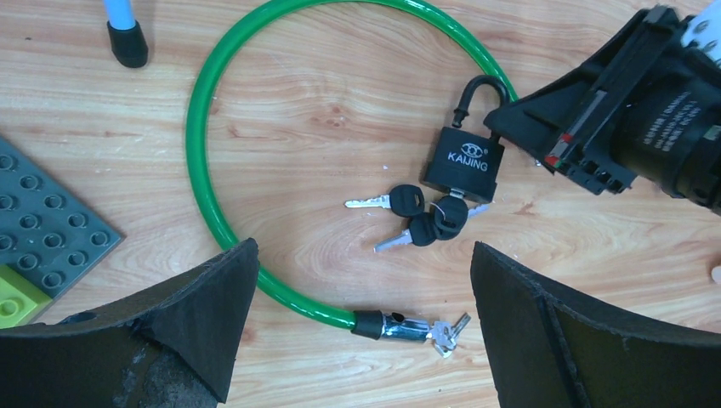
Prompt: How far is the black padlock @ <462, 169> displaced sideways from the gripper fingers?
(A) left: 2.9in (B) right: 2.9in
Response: B

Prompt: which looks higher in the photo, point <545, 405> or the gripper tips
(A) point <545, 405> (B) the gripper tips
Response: B

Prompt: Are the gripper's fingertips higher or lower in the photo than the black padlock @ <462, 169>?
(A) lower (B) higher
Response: A

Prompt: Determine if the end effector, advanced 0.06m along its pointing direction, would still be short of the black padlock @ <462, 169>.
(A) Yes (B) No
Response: A

